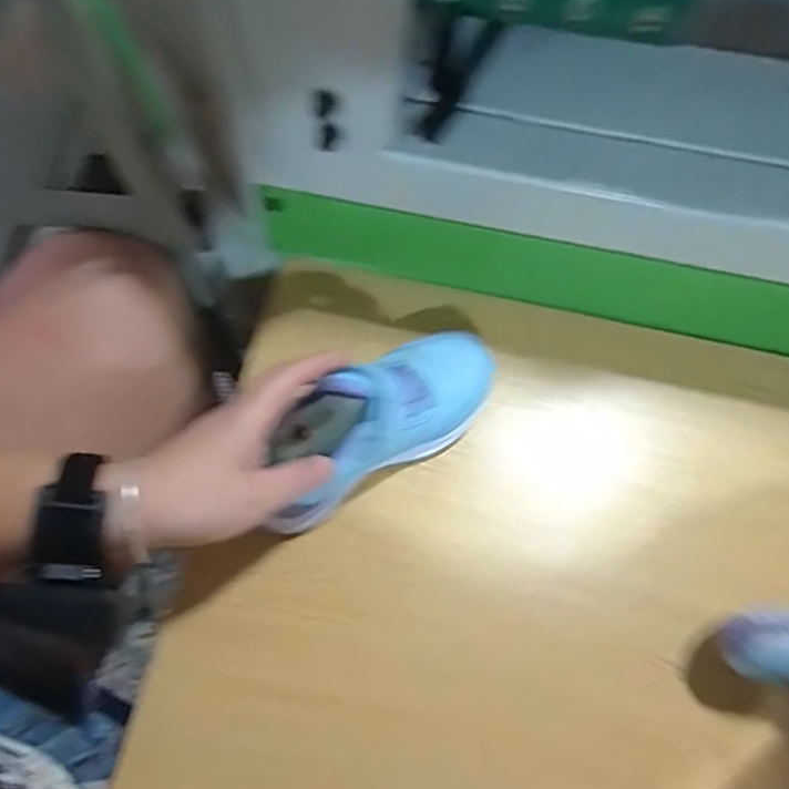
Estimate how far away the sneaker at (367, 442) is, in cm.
41.6
